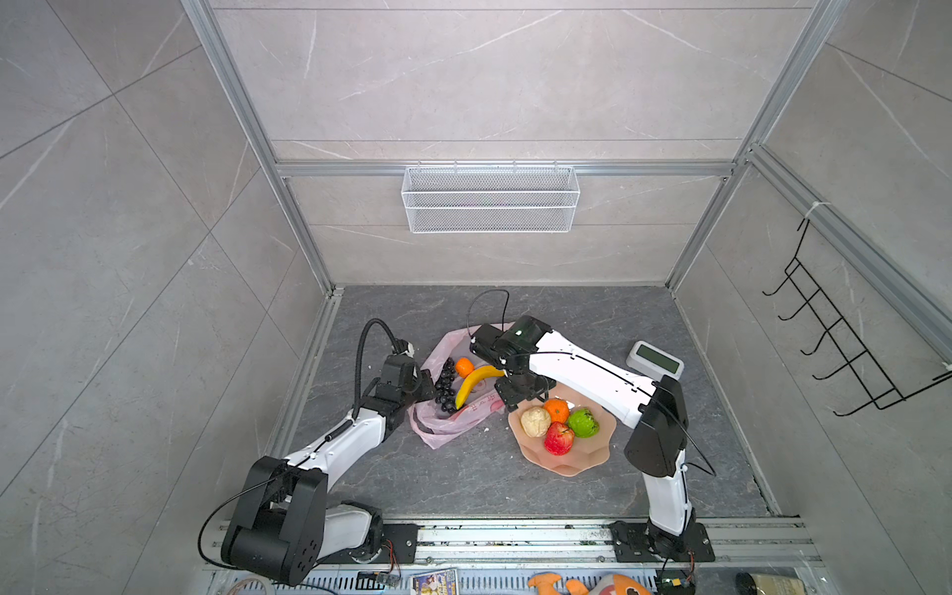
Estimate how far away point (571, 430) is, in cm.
84.5
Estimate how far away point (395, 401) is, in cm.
69.2
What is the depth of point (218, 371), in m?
0.768
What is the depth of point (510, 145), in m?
0.905
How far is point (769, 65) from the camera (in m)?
0.783
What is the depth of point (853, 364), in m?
0.650
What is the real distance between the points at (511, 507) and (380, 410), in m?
0.391
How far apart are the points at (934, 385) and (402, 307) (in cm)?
113.0
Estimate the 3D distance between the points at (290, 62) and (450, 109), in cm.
34.6
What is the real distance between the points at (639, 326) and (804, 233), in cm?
46.4
